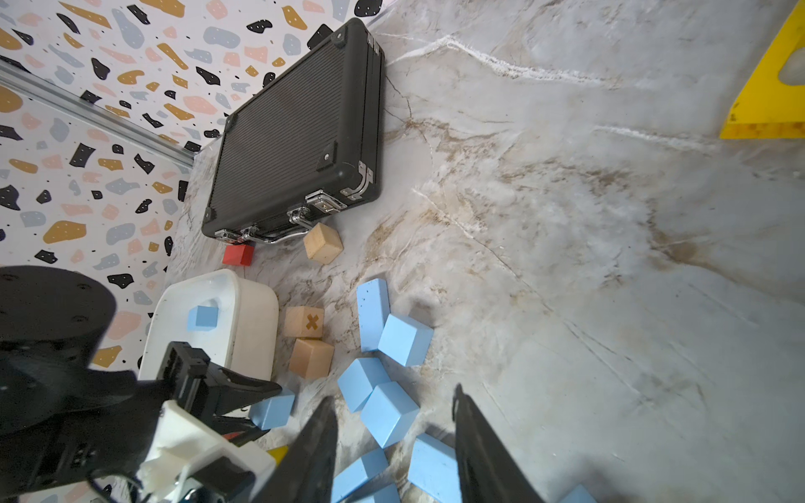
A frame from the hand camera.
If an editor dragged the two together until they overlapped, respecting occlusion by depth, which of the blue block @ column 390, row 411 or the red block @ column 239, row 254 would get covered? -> The red block
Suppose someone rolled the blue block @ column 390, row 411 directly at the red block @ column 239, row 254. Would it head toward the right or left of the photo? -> Left
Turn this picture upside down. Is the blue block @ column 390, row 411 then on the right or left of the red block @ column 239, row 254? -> Left
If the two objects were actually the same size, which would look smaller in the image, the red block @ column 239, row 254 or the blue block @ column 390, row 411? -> The red block
